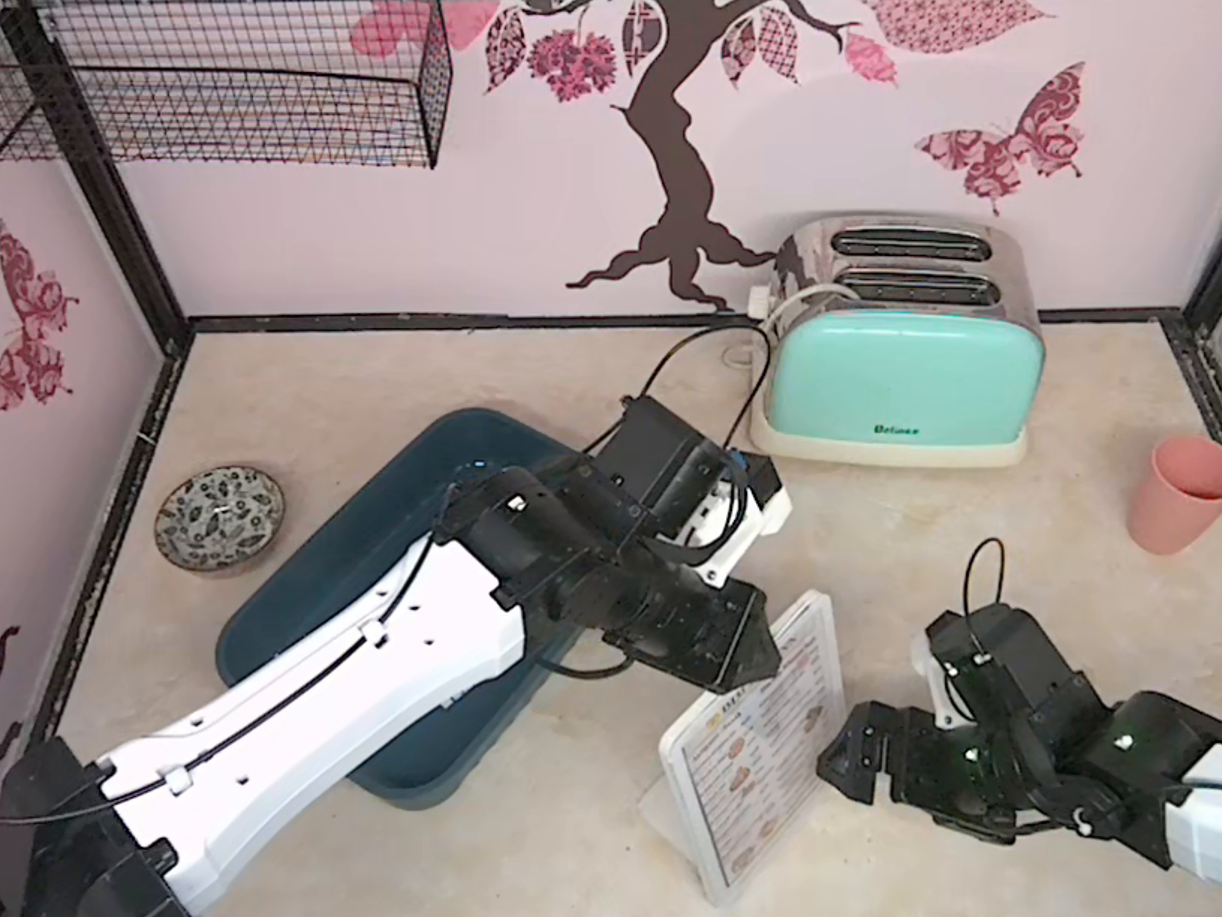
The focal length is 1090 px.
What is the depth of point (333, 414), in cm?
115.5
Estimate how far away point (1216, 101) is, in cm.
109.9
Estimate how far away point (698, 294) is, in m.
1.258
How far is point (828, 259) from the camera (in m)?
1.063
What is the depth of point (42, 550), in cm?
96.5
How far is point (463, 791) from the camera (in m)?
0.890
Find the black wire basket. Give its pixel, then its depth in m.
(171, 47), 0.963 m
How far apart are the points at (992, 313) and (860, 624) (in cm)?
31.0
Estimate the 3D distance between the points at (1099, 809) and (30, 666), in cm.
90.0
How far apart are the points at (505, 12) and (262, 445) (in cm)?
50.4
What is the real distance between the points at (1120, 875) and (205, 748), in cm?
72.3
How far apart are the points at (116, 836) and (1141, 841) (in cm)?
51.6
